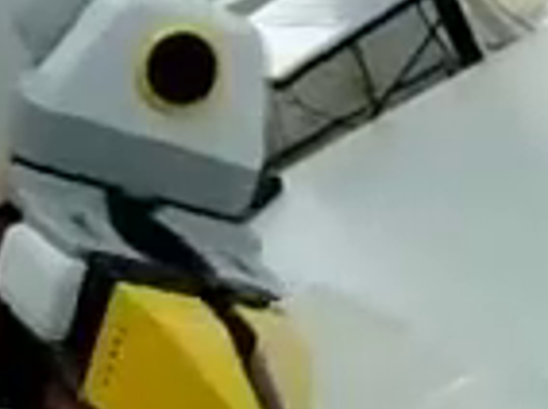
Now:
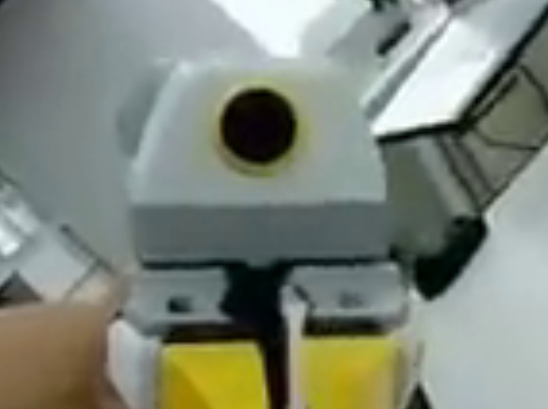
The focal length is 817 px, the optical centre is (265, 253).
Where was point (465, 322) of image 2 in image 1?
hidden
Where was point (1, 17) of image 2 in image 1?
out of view
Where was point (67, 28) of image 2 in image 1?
out of view
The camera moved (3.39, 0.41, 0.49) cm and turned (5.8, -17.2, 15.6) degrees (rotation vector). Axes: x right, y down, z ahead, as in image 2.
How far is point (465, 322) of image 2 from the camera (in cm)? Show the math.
In image 1: hidden, so can't triangulate
Estimated depth ≈ 70.2 cm
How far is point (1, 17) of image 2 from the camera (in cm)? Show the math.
In image 1: out of view, so can't triangulate
Estimated depth ≈ 437.4 cm
